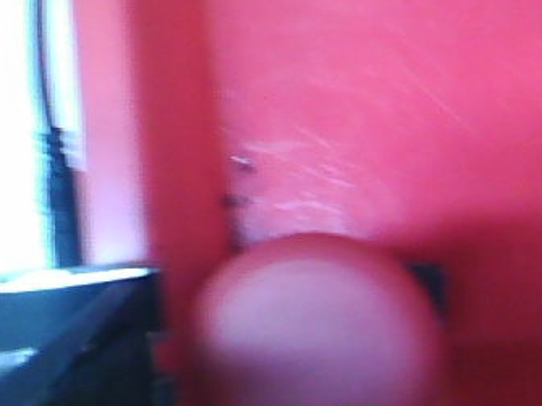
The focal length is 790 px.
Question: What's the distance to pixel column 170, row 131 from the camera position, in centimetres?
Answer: 17.7 centimetres.

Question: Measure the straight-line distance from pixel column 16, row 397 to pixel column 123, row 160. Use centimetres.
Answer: 8.7 centimetres.

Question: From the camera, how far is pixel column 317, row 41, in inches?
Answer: 7.6 inches.

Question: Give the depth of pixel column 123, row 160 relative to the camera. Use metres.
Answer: 0.170 metres.

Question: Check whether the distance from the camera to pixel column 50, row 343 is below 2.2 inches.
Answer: No.

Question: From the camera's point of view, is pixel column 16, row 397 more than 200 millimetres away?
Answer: No.

